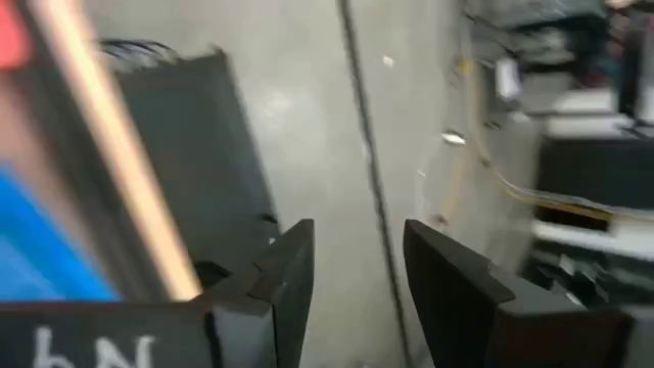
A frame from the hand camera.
Which one is less deep in the scene, the spot at pixel (523, 176) or the spot at pixel (370, 244)? Reply in plain English. It's the spot at pixel (370, 244).
Could you work out the distance between the spot at pixel (370, 244) and the spot at pixel (317, 144), in m? Reply in plain English. 0.59 m or so.
Tell me how far into the scene the spot at pixel (491, 49) sits, measured from the camera. (in m) Reply in plain English. Close to 2.25 m.
Who is nearer to the camera, the spot at pixel (647, 208) or the spot at pixel (220, 226)? Reply in plain English. The spot at pixel (220, 226) is in front.
Please report the distance between the lens and the spot at pixel (603, 106). (in m) Reply in plain English. Roughly 2.29 m.
